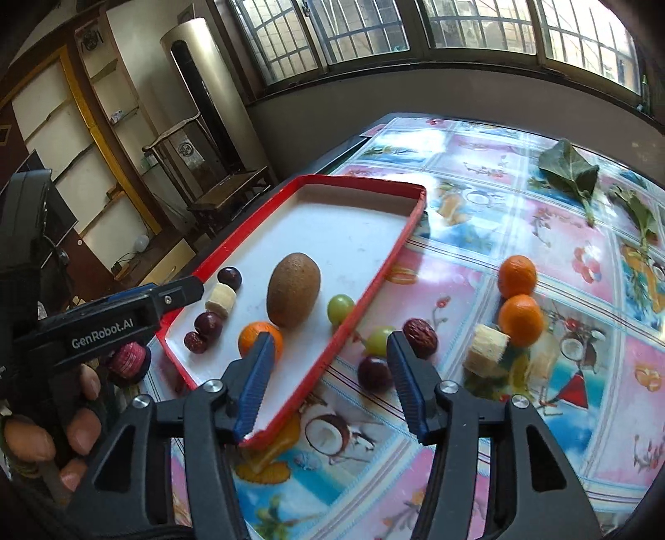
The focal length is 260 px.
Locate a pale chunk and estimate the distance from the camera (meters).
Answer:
[485, 349], 0.126 meters

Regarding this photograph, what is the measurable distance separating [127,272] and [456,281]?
1.98 metres

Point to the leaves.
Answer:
(567, 170)

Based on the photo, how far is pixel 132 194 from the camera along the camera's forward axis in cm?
134.2

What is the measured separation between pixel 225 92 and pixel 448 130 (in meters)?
1.62

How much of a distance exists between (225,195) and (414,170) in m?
1.16

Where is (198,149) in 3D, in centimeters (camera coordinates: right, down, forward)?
(-82.1, -78.0, 131.2)

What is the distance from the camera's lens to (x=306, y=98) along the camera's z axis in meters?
1.30

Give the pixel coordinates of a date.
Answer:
[420,332]

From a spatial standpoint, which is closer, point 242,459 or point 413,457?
point 413,457

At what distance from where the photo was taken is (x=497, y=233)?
21.4 cm

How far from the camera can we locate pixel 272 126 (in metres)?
1.62

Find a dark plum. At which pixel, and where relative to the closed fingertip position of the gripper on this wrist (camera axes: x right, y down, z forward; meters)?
(373, 373), offset (0.026, 0.026, 0.021)

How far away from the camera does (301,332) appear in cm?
20.6

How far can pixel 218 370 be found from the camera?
202mm

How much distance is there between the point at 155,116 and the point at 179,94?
0.23 meters

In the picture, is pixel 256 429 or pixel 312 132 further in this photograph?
pixel 312 132

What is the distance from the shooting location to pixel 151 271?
4.333 feet

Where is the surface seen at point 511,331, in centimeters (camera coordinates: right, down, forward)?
(11.6, 3.7, 13.0)

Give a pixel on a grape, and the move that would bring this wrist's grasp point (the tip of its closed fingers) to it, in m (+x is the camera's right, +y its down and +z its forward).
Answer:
(378, 341), offset (0.032, 0.009, 0.037)

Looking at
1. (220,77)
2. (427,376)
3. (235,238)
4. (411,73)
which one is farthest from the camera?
(220,77)

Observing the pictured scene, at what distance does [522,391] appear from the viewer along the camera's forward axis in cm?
12.0
